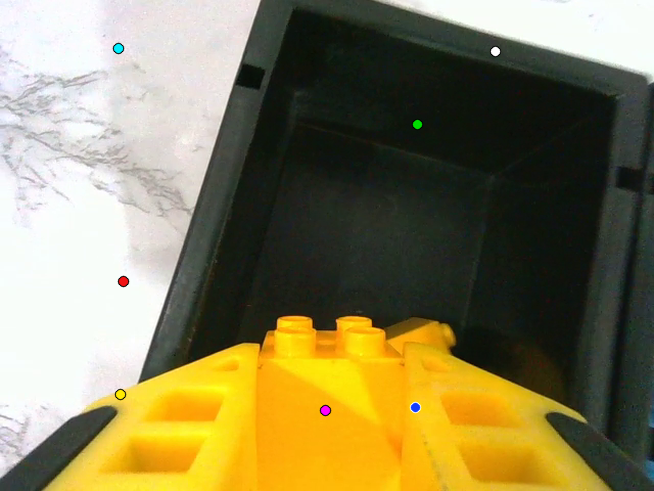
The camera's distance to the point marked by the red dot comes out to 17.9 cm.
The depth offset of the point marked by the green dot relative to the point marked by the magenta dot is 9.0 cm.
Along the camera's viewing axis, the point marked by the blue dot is 6.5 cm out.
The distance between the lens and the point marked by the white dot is 12.1 cm.
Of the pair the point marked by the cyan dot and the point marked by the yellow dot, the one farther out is the point marked by the cyan dot.
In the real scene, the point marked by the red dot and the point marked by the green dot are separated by 14.6 cm, point to point.
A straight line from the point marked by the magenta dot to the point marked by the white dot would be 11.3 cm long.
